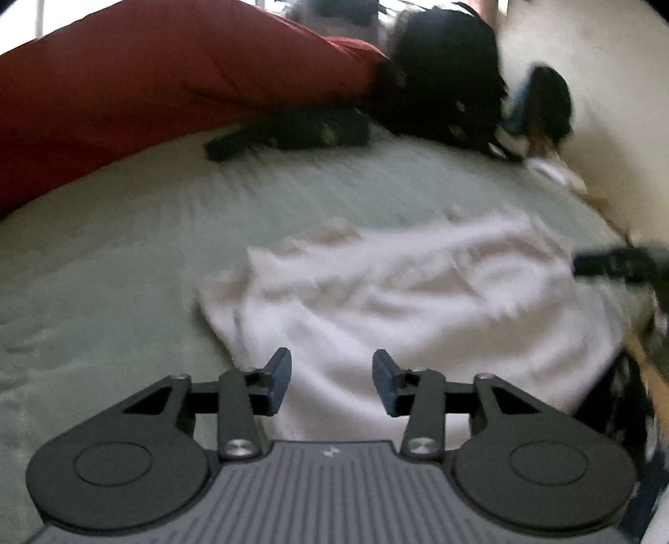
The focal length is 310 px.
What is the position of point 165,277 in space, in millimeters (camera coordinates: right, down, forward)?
(-161, -5, 277)

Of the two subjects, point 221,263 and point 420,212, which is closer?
point 221,263

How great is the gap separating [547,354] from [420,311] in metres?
0.136

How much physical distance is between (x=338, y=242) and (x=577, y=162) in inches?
67.55

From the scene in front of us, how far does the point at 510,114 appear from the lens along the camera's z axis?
112.5 cm

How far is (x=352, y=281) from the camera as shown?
0.889 feet

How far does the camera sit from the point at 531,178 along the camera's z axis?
636 mm

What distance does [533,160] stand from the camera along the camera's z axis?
3.748 ft

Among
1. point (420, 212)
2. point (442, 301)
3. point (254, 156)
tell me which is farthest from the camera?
point (254, 156)

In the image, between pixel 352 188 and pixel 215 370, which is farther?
pixel 352 188

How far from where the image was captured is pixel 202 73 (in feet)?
1.839

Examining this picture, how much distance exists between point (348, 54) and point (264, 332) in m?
0.818

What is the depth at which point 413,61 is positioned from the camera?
0.647 metres

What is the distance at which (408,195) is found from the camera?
0.433 m

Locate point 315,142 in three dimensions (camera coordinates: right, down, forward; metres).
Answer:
(-0.031, -0.276, 0.578)

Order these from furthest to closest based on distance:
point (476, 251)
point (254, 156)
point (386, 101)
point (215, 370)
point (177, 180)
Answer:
1. point (386, 101)
2. point (254, 156)
3. point (177, 180)
4. point (476, 251)
5. point (215, 370)

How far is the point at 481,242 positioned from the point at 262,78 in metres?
0.654

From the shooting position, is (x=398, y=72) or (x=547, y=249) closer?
(x=547, y=249)

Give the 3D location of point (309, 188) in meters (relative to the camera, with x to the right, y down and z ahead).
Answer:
(-0.031, -0.133, 0.431)

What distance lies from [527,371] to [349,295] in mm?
164

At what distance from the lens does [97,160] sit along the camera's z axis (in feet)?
1.675

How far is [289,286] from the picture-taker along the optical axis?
26.4 cm

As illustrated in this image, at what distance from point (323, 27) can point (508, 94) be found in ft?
4.414
